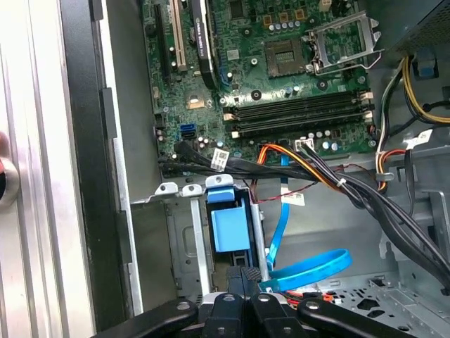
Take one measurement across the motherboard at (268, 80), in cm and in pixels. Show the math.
Real size ≈ 24.6 cm
Edge pixels: (150, 80), (367, 80)
Apparent size = 367 − 150 = 217 px
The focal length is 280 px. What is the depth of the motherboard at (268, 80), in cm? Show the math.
Distance = focal length × real size ÷ apparent size = 280 × 24.6 ÷ 217 = 31.7 cm
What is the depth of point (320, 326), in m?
0.10
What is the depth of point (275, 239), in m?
0.26
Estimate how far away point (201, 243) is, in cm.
17.8
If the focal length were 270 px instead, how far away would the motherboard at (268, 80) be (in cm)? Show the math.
Distance = focal length × real size ÷ apparent size = 270 × 24.6 ÷ 217 = 30.6 cm
